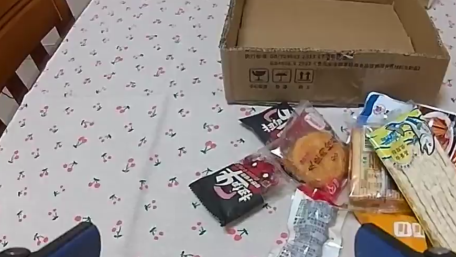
For someone standing opposite the camera and facing it, is the long yellow-green noodle pack located at (x=432, y=180) to their left or right of the silver packet located at (x=304, y=246)?
Left.
To tow the round cracker pack located at (x=314, y=154) closer to the centre of the photo, which side of it should the rope be tied to, right or left?
Left.
